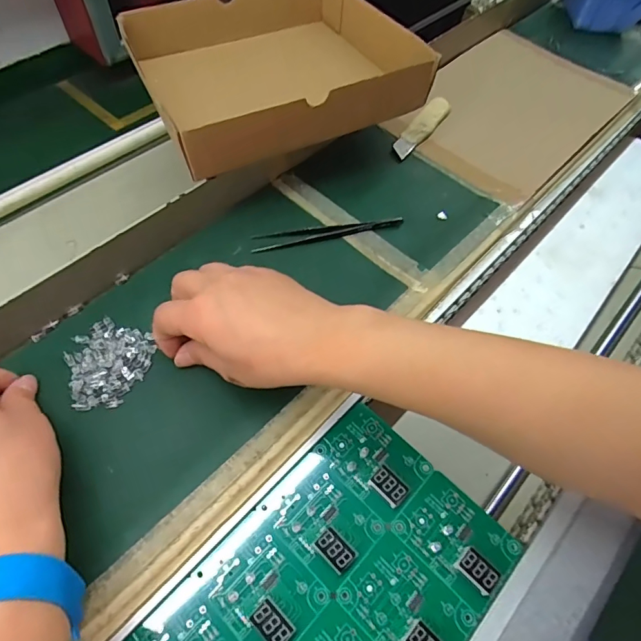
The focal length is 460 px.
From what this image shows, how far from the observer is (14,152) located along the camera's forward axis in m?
1.79

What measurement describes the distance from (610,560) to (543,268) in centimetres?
28.6

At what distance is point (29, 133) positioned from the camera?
1.79 m

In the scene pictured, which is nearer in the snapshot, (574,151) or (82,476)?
(82,476)

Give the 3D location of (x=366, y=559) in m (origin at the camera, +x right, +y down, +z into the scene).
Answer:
(0.028, 0.147, 0.280)

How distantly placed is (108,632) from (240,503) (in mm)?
93

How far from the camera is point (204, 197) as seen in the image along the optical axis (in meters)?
0.38

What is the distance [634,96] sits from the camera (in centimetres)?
55.9

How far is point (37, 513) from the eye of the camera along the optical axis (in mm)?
228

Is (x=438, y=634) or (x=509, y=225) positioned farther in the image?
(x=509, y=225)

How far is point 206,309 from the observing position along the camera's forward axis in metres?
0.27

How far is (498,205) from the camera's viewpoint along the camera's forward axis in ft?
1.42

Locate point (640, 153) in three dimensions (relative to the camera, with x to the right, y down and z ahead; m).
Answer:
(0.395, -0.205, 0.563)

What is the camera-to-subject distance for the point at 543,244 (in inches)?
19.60

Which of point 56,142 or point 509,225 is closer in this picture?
point 509,225

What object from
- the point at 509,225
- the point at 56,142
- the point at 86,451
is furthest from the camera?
the point at 56,142

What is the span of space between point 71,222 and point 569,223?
568 millimetres

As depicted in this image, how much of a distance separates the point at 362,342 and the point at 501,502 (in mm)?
223

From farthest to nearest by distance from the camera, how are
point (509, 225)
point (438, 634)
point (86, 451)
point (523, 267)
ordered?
point (523, 267) → point (509, 225) → point (86, 451) → point (438, 634)

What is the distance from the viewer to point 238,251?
387 mm

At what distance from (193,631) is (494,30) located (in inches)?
28.70

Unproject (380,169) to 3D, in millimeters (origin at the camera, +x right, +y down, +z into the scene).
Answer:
(61, -156, 470)

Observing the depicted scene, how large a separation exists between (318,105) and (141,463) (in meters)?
0.29
